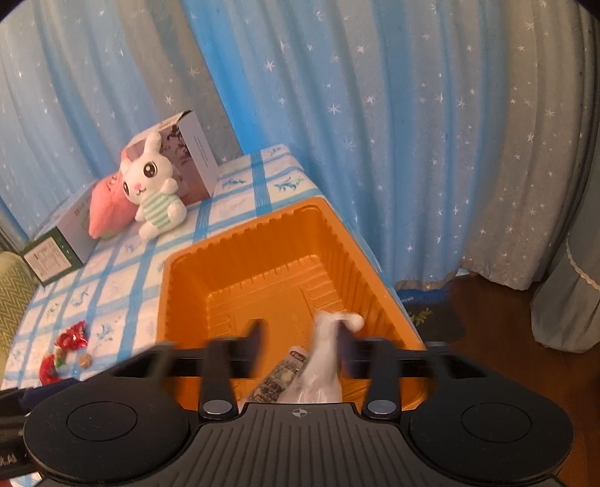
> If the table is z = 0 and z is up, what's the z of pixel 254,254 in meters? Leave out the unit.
0.030
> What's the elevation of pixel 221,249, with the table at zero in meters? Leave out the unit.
0.052
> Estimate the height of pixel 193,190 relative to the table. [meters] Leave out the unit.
0.031
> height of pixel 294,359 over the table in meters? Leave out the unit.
0.022
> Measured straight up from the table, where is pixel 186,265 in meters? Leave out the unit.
0.051
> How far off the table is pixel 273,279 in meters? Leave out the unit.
0.000
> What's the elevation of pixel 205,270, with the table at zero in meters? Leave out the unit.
0.035
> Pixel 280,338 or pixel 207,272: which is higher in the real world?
pixel 207,272
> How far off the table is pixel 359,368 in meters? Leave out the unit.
0.160
